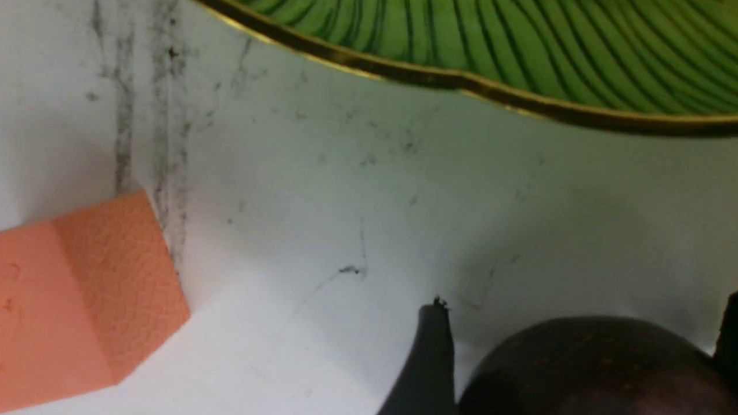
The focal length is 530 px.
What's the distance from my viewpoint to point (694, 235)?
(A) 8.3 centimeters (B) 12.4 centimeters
(B)
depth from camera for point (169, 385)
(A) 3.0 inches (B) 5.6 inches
(B)
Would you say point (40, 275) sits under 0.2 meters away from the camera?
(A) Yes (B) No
(A)
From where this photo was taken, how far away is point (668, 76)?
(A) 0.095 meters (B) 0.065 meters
(A)
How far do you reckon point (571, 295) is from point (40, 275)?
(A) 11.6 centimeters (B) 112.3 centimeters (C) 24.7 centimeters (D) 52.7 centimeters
(A)
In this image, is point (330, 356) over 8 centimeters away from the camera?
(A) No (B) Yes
(B)
